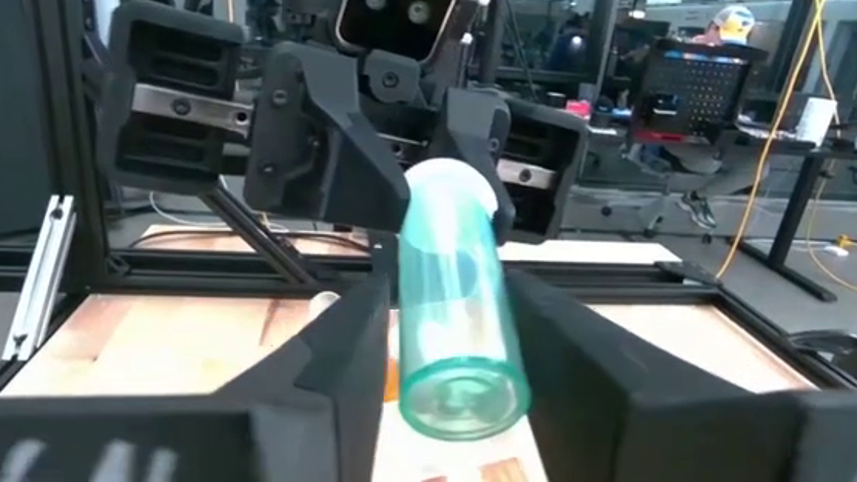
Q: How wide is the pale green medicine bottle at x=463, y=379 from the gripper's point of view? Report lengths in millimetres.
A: 21 millimetres
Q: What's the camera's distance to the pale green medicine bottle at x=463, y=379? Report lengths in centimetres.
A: 8.3 centimetres
